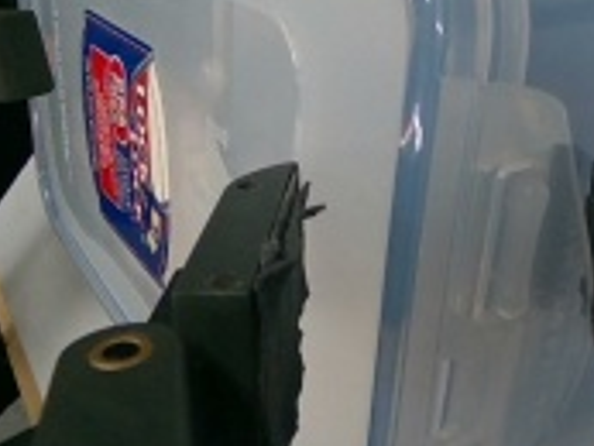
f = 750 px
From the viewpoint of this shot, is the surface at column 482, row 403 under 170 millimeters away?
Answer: Yes
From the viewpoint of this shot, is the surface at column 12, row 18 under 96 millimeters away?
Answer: No
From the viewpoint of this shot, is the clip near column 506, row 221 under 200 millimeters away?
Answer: Yes
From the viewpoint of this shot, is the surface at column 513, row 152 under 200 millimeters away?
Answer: Yes
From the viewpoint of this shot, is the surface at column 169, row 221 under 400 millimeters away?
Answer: Yes
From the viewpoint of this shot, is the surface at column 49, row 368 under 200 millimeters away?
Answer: No
